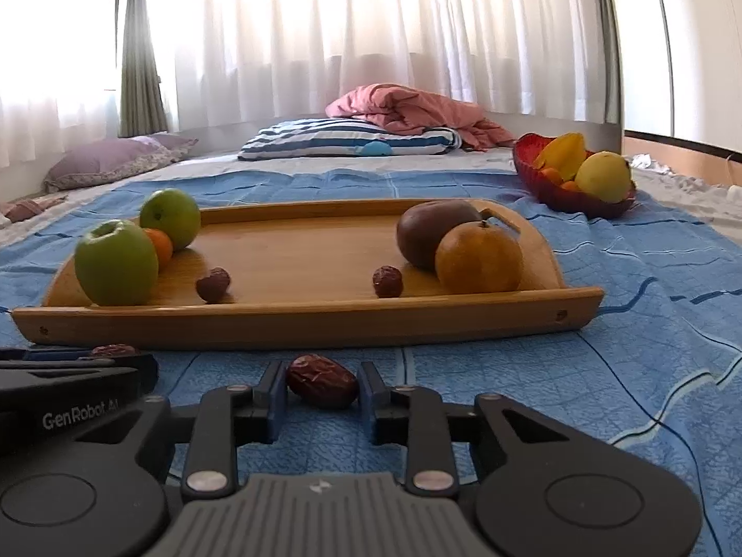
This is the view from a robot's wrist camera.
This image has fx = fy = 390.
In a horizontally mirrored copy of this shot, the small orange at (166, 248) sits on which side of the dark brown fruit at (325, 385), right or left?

Right

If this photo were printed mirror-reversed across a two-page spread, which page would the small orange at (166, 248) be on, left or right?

Right

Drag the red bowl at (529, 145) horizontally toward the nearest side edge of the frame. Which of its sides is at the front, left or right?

Right

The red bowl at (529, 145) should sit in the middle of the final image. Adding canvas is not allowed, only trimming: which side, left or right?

Left

